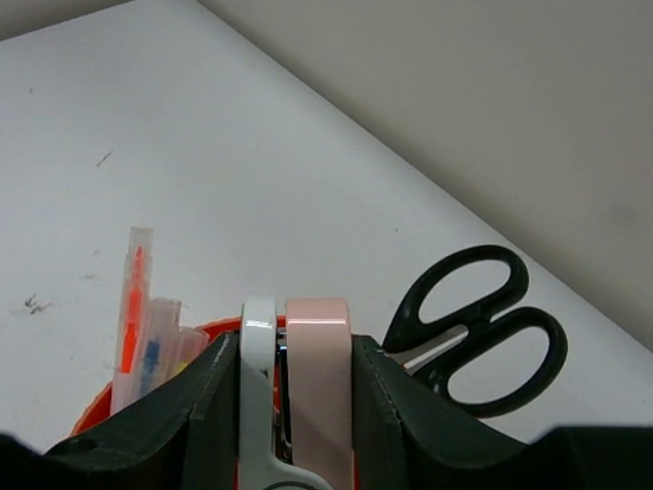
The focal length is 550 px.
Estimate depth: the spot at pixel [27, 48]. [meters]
roughly 0.481 meters
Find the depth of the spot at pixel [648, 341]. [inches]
roughly 14.1 inches
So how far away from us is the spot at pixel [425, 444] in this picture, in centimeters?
roughly 7.3 centimeters
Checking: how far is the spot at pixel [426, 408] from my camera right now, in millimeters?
roughly 91 millimeters
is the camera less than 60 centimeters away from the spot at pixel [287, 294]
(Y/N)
Y
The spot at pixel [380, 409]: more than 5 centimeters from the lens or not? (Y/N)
Y
